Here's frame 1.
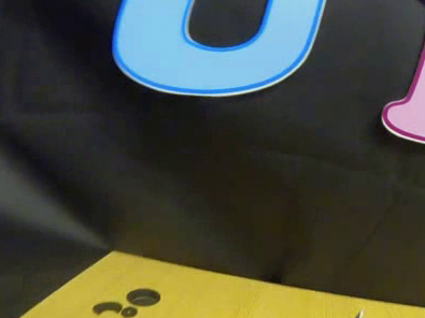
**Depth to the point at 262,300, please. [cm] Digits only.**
48.8

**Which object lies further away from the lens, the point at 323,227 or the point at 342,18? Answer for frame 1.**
point at 323,227

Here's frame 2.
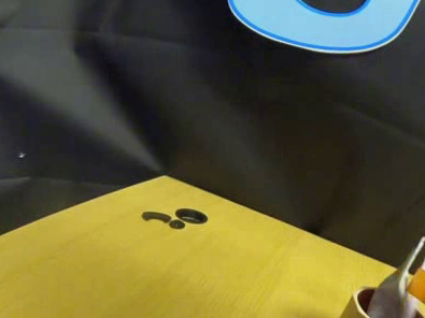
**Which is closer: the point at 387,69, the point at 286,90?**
point at 387,69

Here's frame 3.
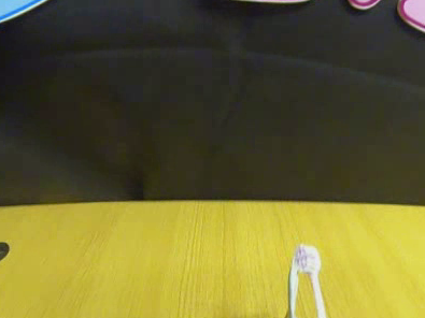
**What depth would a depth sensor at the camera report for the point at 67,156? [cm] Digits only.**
45.5

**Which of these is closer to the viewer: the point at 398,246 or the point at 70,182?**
point at 398,246

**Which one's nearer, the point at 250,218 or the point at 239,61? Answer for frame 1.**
point at 239,61

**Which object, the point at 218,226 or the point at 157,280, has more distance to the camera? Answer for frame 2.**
point at 218,226

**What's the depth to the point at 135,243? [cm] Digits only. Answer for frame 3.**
41.6

